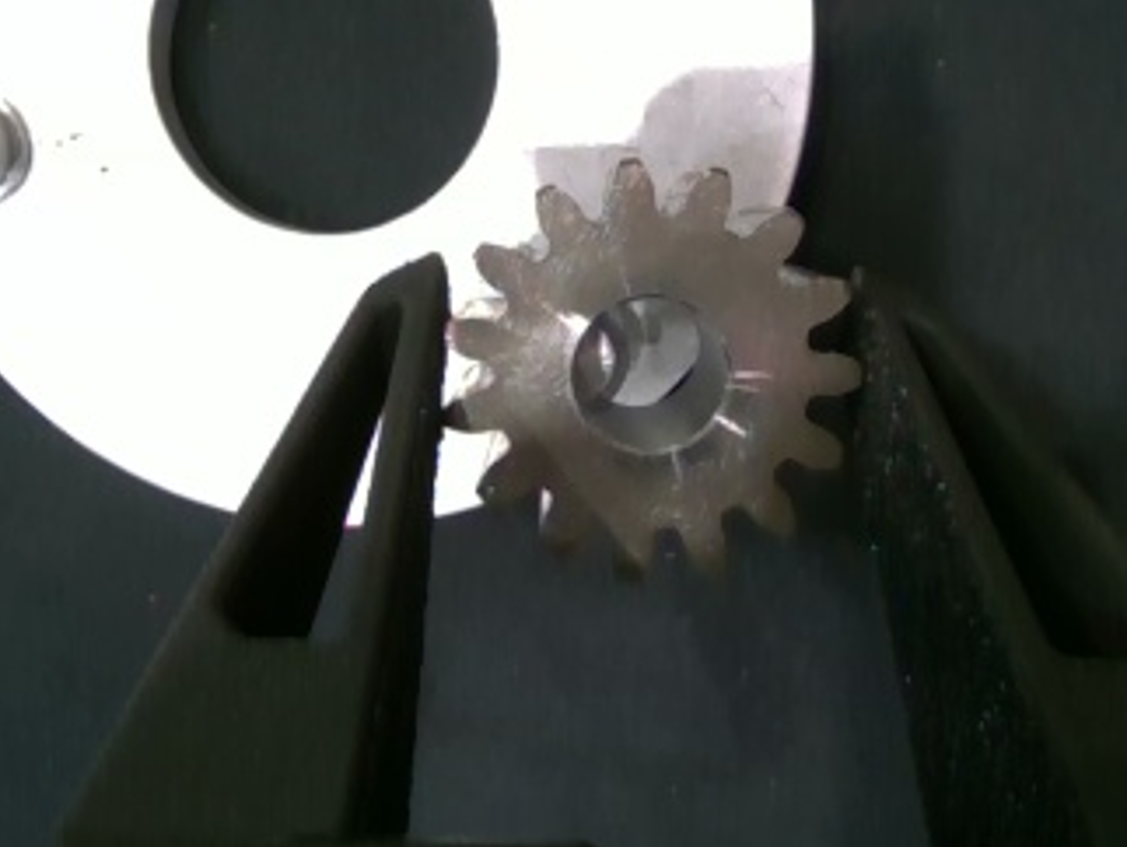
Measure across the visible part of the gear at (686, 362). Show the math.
Actual span: about 3.6 cm
Edge pixels: (479, 372), (839, 356)
Apparent span = sqrt((839 - 479)^2 + (372 - 356)^2) = 360 px
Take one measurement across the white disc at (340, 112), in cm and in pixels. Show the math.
Actual span: about 11.2 cm
Edge pixels: (22, 112), (806, 112)
Apparent span = 806 - 22 = 784 px
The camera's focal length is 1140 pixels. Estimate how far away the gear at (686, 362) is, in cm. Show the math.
Depth = focal length * actual span / apparent span = 1140 * 3.6 / 360 = 11.4 cm
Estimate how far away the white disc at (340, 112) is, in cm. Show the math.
Depth = focal length * actual span / apparent span = 1140 * 11.2 / 784 = 16.3 cm
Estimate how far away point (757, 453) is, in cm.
11.4
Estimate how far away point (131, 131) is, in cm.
16.3
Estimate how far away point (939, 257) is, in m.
0.165
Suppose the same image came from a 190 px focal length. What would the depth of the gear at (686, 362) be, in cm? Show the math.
Depth = focal length * actual span / apparent span = 190 * 3.6 / 360 = 1.9 cm
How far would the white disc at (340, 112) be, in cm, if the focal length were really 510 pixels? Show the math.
Depth = focal length * actual span / apparent span = 510 * 11.2 / 784 = 7.3 cm
